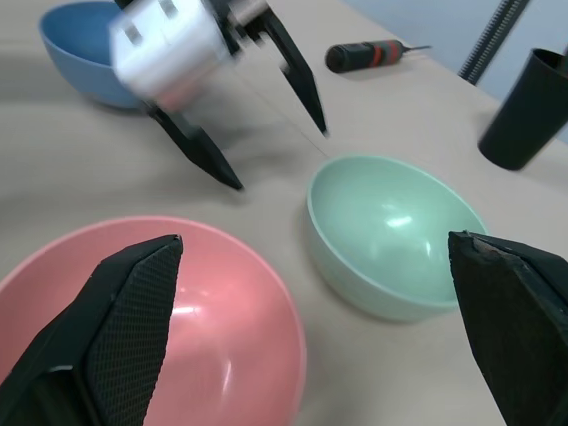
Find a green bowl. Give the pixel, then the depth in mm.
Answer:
[394, 229], 326 mm
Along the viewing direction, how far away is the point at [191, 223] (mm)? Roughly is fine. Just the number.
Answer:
212
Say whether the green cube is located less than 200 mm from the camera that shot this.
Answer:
green cube not found
